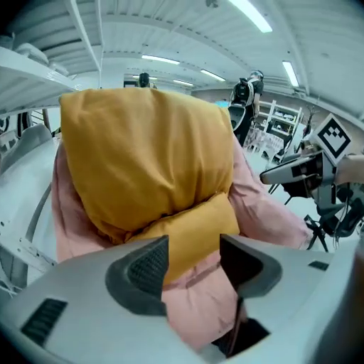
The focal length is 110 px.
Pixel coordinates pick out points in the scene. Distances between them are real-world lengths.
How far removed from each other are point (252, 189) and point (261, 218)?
0.113m

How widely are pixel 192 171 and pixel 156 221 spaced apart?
0.512 ft

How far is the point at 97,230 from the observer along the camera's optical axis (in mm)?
185

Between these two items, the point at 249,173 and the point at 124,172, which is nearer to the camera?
the point at 124,172

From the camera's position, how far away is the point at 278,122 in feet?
8.598

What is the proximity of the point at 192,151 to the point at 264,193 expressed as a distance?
0.314 m

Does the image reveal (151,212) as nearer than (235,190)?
Yes

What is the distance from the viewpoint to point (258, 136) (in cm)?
138.7

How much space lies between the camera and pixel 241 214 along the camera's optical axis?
0.353m

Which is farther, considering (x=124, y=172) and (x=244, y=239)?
(x=124, y=172)

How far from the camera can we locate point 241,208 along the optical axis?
0.356 m

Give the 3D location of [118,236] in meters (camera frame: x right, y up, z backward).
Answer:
(-0.136, -0.114, -0.198)

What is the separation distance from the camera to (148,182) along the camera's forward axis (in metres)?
0.195

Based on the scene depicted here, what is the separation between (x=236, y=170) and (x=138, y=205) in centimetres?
37.5

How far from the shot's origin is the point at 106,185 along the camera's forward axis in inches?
6.37

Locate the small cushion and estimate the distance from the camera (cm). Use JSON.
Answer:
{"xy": [193, 231], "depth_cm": 25.8}

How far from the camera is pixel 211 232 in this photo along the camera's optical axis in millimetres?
267

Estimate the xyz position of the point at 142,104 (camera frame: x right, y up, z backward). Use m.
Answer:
(-0.079, 0.148, -0.177)
